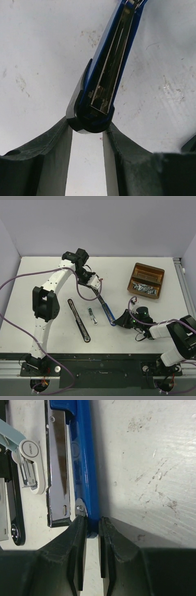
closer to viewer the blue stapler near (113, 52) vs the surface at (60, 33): blue stapler near (113, 52)
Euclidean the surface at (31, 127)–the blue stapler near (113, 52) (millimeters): 236
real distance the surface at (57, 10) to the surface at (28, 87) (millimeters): 126
